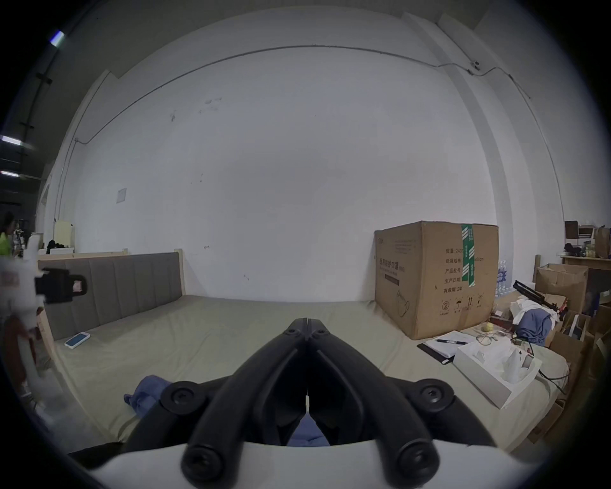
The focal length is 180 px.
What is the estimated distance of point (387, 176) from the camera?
1195 millimetres

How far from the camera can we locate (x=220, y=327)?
29.66 inches

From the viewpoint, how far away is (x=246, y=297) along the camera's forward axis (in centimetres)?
125.9

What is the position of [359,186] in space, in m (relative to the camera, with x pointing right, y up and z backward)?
(0.388, 0.416, -1.210)

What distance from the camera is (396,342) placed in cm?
60.5

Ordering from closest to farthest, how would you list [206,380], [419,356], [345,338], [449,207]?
1. [206,380]
2. [419,356]
3. [345,338]
4. [449,207]

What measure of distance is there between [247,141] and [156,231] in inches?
45.46

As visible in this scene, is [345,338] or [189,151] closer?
[345,338]

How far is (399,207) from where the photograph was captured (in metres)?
1.192

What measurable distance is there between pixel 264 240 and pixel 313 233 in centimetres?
34.4

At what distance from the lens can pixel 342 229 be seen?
1.222m

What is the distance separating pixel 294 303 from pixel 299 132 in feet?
4.171

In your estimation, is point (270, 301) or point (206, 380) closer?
point (206, 380)

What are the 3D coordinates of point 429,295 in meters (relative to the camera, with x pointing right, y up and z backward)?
(0.497, -0.203, -0.599)

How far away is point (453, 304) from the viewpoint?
58.4 centimetres

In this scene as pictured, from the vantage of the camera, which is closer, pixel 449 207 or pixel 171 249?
pixel 449 207

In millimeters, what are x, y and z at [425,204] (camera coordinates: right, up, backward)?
(930, 313, -1175)

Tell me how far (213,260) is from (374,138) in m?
1.575

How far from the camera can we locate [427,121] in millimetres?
1154

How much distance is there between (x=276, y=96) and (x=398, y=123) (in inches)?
42.98

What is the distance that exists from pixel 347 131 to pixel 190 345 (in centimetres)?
163.7

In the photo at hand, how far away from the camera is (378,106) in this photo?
1188mm

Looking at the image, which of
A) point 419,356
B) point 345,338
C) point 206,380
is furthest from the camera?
point 345,338
